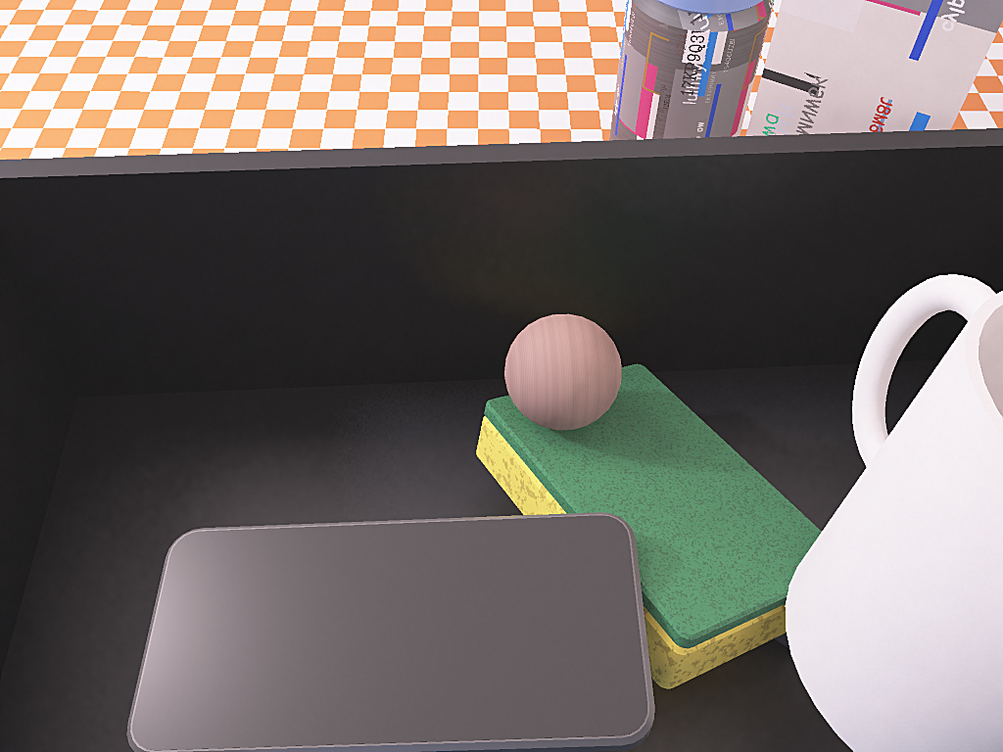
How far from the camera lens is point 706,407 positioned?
389 mm

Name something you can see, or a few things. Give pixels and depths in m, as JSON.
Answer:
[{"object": "ball", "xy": [563, 372], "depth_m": 0.296}, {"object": "sponge", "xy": [674, 511], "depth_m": 0.298}]

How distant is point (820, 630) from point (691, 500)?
0.07 meters

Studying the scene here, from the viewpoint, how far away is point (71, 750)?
11.84 inches

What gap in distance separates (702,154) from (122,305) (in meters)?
0.22

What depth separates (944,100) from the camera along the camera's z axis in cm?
31.9

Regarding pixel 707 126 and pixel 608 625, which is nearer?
pixel 608 625

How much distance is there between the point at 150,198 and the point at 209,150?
20.1 cm

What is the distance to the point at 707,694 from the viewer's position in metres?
0.31

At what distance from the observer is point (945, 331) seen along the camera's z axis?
0.39m

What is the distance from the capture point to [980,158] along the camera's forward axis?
0.32 m

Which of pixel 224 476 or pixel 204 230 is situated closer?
pixel 204 230

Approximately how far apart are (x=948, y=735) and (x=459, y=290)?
21.6cm

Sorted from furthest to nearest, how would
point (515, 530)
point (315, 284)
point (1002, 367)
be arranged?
point (315, 284)
point (515, 530)
point (1002, 367)

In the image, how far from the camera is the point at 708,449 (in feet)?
1.07

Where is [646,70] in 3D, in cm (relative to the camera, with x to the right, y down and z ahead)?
(6.4, -13.5, 40.8)

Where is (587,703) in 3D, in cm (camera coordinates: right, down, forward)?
(2.3, 8.7, 24.6)

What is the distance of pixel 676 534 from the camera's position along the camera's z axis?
290 millimetres
